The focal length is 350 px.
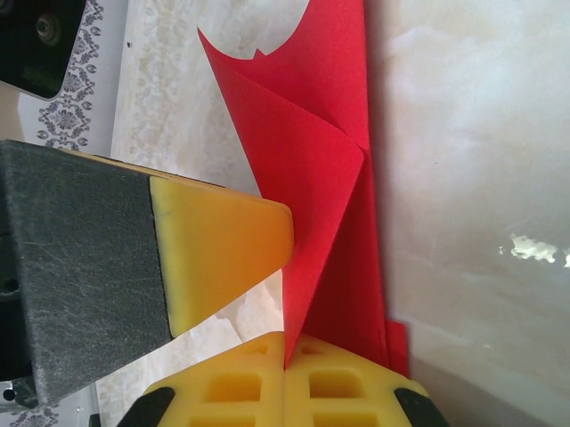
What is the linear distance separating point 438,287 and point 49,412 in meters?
0.620

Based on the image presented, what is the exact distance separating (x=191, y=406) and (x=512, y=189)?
0.224 ft

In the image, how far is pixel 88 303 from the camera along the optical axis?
0.062m

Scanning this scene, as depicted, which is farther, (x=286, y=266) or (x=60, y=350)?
(x=286, y=266)

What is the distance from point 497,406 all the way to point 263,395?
0.042m

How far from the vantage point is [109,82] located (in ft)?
1.817

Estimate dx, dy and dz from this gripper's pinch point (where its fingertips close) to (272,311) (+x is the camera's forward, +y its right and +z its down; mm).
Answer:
(31, -5, -2)

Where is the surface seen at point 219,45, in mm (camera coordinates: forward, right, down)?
(191, -36, -94)

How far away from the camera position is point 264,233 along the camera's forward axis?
90 millimetres

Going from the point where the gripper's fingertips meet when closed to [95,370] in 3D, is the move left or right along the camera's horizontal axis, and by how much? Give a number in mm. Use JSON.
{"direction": "left", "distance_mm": 35}

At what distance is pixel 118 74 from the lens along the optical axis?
1.827ft

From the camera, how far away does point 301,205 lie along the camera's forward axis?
103 mm

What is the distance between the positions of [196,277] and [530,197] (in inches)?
2.57

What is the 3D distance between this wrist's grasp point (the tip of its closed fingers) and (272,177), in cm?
5.3

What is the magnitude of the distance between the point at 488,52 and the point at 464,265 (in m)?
0.043

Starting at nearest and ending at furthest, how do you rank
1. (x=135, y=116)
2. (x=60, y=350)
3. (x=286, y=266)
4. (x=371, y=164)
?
(x=60, y=350), (x=371, y=164), (x=286, y=266), (x=135, y=116)

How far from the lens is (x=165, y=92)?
0.286 m

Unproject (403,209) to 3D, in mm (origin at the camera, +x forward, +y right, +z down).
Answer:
(82, 28, -2)

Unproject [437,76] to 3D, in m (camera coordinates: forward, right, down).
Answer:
(0.078, 0.034, -0.032)

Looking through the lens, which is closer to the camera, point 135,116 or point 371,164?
point 371,164

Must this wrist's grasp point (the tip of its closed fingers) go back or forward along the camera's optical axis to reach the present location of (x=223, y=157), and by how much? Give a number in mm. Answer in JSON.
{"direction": "forward", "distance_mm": 79}

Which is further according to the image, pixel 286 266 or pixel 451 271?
pixel 286 266

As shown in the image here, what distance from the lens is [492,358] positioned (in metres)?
0.063

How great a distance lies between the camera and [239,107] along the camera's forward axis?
0.139 metres

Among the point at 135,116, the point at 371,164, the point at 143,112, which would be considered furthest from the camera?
the point at 135,116

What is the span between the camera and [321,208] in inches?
3.79

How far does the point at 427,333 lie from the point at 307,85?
0.078 metres
